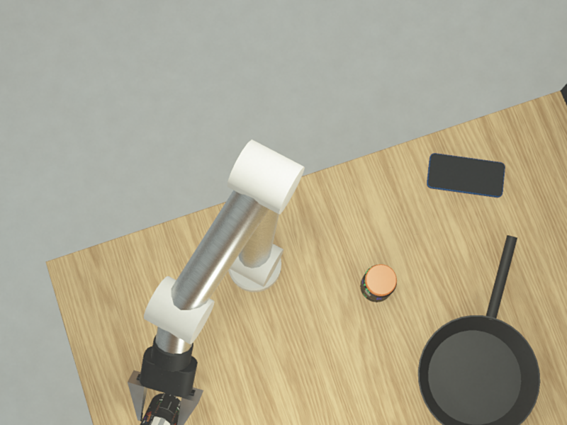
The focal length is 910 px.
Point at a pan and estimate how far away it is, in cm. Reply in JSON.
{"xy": [480, 365], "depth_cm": 182.2}
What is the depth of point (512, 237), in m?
1.808
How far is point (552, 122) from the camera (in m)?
1.939
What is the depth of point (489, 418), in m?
1.799
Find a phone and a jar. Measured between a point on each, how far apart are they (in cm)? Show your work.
Phone: at (466, 175), depth ≈ 190.4 cm
Jar: at (378, 282), depth ≈ 176.4 cm
Gap across the image ≈ 29.2 cm
Depth gap = 190.4 − 176.4 = 14.0 cm
Straight-line distance = √(gap across the image² + depth gap²) = √(29.2² + 14.0²) = 32.4 cm
